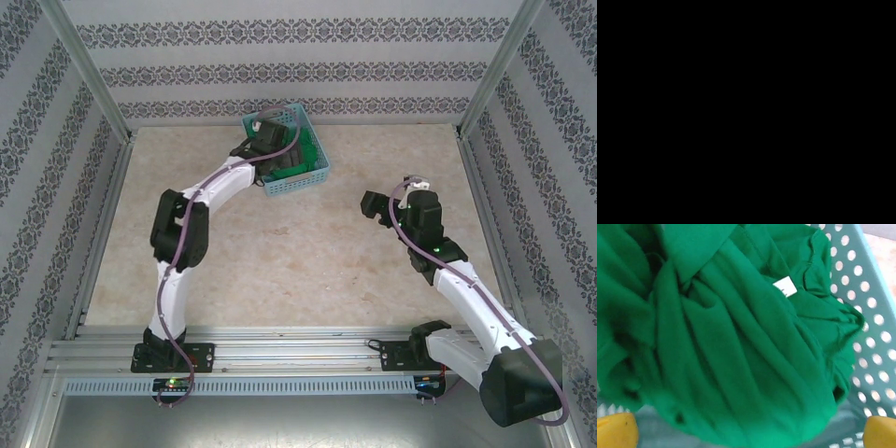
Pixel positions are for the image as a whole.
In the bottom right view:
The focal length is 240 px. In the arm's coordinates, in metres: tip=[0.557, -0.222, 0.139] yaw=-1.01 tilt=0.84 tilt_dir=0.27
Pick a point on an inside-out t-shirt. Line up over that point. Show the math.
Inside-out t-shirt: at (741, 345)
Going straight down, the gripper lands at: (727, 426)
Error right in the image ≈ 0.004 m
Error up in the image ≈ 0.044 m
Image right, in the arm's axes = (cos(yaw), sin(yaw)) = (cos(-1.01), sin(-1.01)) = (0.532, -0.847)
Image up, in the arm's axes = (-sin(yaw), cos(yaw)) = (0.847, 0.532)
Move = error right * image right + error up * image up = 0.004 * (0.532, -0.847) + 0.044 * (0.847, 0.532) = (0.039, 0.020) m
New position = tip + move = (0.557, -0.222) + (0.039, 0.020) = (0.596, -0.202) m
Length of the move = sqrt(0.039^2 + 0.020^2) = 0.044 m
Lined up already (within 0.02 m)? 0.044 >= 0.02, so no
